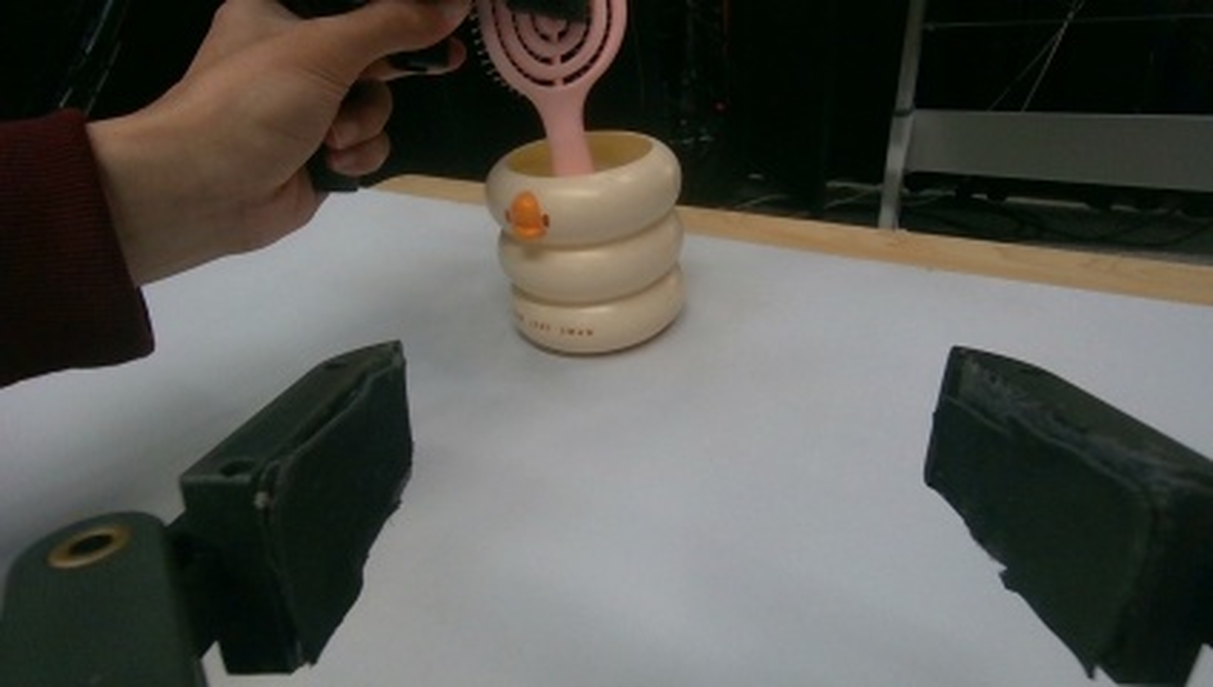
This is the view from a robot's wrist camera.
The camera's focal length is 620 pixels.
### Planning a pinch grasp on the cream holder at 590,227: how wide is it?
About 9.6 centimeters.

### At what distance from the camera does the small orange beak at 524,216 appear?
Somewhere near 29.3 centimeters.

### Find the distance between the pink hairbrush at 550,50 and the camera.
I'd estimate 28.7 centimeters.

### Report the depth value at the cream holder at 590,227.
Depth: 29.6 centimeters.

